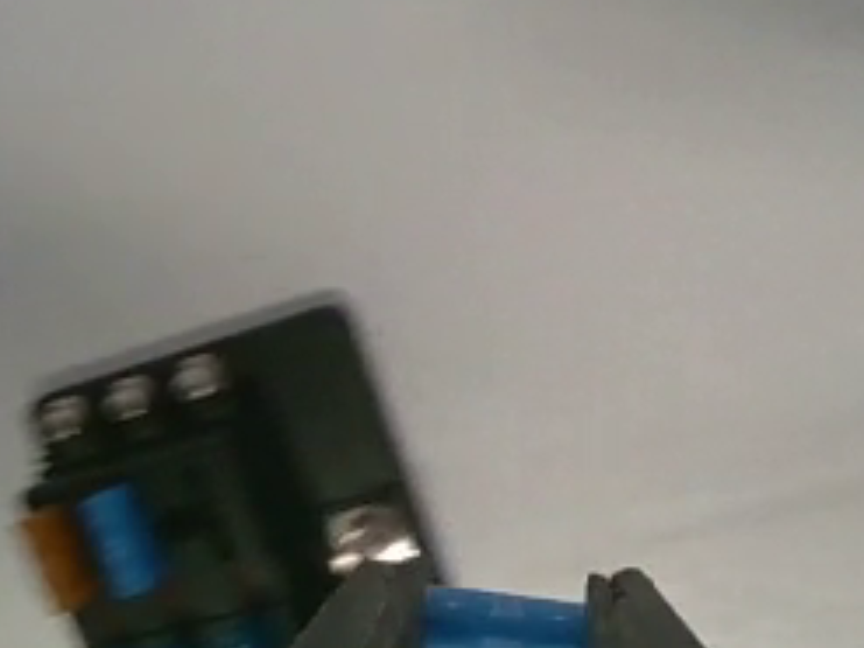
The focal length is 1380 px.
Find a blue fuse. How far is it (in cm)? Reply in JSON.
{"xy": [124, 544], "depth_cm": 24.3}
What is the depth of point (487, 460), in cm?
25.3
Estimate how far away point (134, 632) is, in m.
0.26
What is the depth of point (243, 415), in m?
0.25
